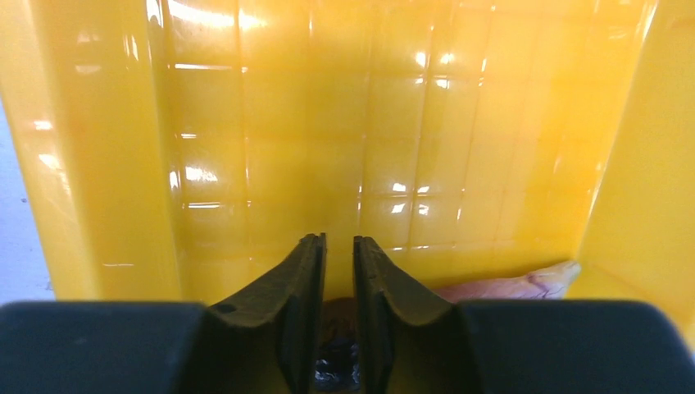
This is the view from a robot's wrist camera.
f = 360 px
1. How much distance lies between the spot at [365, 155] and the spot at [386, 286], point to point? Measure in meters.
0.084 m
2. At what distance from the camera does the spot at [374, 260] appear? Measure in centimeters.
10.8 cm
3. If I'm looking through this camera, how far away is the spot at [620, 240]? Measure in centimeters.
18.6 cm
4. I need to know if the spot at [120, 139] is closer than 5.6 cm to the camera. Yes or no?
no
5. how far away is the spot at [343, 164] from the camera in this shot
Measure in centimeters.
15.9 cm
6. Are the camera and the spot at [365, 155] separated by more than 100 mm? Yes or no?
yes
